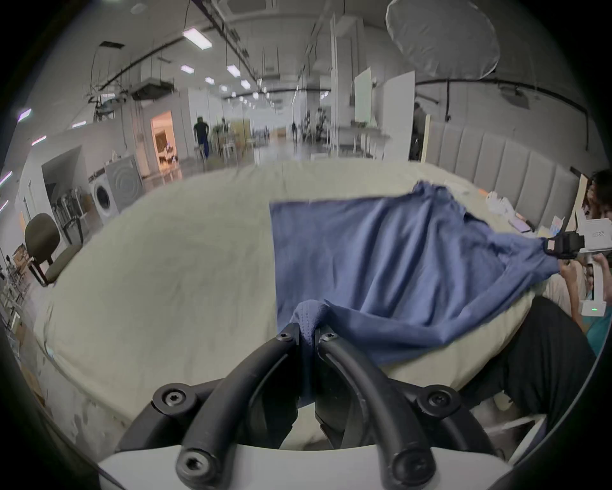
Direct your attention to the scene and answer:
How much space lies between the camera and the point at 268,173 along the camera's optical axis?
2.462 feet

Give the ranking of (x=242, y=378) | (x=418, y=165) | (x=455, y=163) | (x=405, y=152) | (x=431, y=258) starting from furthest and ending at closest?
(x=405, y=152) → (x=418, y=165) → (x=455, y=163) → (x=431, y=258) → (x=242, y=378)

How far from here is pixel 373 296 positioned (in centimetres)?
20.3

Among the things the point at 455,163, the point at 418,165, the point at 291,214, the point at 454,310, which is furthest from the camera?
the point at 418,165

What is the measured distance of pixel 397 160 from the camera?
1.060 m

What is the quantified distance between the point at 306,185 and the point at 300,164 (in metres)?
0.380

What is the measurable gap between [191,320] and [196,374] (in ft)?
0.249

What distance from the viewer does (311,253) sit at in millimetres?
284

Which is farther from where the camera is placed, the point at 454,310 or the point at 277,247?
the point at 277,247

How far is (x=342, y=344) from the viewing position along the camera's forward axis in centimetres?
7.8

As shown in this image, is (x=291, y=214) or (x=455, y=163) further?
(x=455, y=163)

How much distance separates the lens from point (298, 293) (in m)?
0.221

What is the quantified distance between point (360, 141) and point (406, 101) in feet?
7.347

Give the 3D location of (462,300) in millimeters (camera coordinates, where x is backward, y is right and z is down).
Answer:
(-180, 212, 75)

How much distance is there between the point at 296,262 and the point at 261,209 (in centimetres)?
22.5

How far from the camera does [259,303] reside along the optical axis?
0.217m

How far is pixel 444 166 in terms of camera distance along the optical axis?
3.014 ft

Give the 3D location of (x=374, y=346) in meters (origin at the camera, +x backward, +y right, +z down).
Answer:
(-0.135, 0.059, 0.088)

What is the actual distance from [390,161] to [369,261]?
3.446 ft

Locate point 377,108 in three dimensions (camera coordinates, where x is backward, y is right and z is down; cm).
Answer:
(-301.2, 154.5, -296.9)

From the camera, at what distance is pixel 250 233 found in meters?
0.346

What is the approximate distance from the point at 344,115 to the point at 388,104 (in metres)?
2.536
